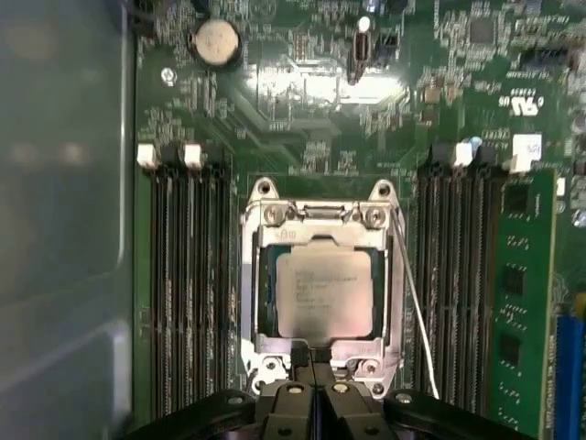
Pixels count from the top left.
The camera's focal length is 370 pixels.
> How far back from the lens is the cpu cover at (264, 293)? Reply in plain English.
Close to 169 millimetres.
> the depth at the surface at (196, 181)? Reply in plain English.
About 166 millimetres.
> In this picture, how far from the camera is the surface at (343, 88)? Reply in plain English.
170 millimetres, roughly.
> How far from the camera would you say the surface at (495, 80) is? Reply in plain English.
Maybe 168 millimetres.
> Let me check the distance from the cpu cover at (264, 293) to the surface at (173, 341). Reply in plain English.
I get 50 millimetres.
> Determine the distance from the surface at (196, 181) to the surface at (168, 343). Reply in plain English.
roughly 79 millimetres
